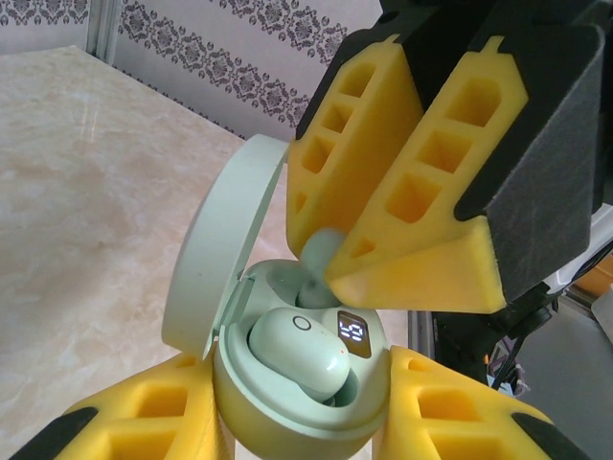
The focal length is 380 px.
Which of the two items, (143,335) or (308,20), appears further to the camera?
(308,20)

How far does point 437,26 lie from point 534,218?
0.192 feet

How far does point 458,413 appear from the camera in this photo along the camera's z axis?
0.07 m

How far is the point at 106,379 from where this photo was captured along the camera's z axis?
0.29 meters

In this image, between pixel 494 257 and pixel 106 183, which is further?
pixel 106 183

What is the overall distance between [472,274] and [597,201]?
0.05 metres

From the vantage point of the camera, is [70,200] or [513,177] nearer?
[513,177]

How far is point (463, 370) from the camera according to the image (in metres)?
0.47

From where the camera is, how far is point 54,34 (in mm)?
641

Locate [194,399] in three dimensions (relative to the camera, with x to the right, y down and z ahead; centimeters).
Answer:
(-1.8, 2.9, 6.5)

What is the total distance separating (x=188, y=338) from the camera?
7.1cm

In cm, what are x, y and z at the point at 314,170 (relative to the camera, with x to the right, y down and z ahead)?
(0.4, -1.9, 11.1)

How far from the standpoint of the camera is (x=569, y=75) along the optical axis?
0.06 meters

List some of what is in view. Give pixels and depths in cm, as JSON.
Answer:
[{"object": "lid", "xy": [214, 264], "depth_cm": 6.8}, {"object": "green case", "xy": [238, 388], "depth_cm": 6.7}]

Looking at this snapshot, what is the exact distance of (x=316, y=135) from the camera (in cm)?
10.9

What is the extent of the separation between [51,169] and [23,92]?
17.6 centimetres

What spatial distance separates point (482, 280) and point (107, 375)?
300mm

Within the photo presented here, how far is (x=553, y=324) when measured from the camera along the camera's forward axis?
0.68 m
